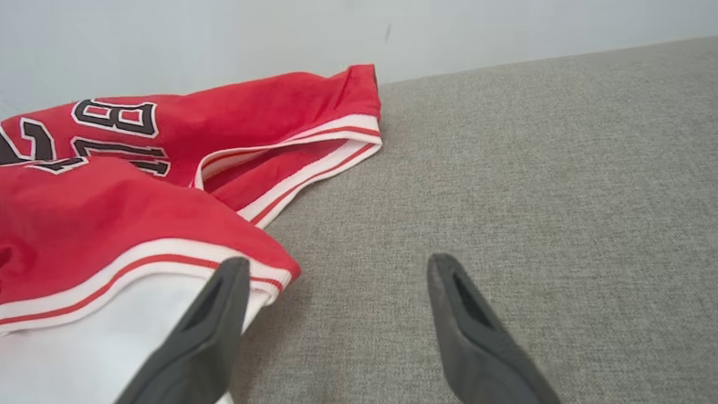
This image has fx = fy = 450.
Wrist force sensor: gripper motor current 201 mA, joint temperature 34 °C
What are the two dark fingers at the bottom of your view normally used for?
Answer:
They are used for gripping and holding objects.
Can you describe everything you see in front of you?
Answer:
A crumpled red jersey with striped white trim and black lettering lies on the left side of a grey, fabric-like surface, with white material at the lower left. A plain pale wall or backdrop is behind it. My two dark gripper fingers are open at the bottom of the view, with nothing between them.
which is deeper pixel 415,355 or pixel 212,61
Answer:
pixel 212,61
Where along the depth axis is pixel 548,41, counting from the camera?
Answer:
approx. 50.5 centimetres
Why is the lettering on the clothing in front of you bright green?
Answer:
The lettering isn't green; it is black with a white outline.
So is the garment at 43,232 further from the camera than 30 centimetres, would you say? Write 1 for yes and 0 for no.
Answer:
0
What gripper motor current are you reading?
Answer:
201 mA
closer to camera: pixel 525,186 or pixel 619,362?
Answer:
pixel 619,362
